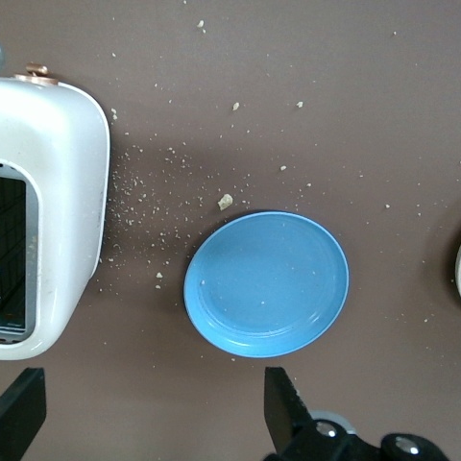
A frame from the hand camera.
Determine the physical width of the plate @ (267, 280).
Somewhere near 19.7 centimeters.
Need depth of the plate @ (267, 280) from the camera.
The camera is 46.1 centimeters from the plate @ (267, 280).
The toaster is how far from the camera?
It's roughly 24.4 centimeters from the lens.
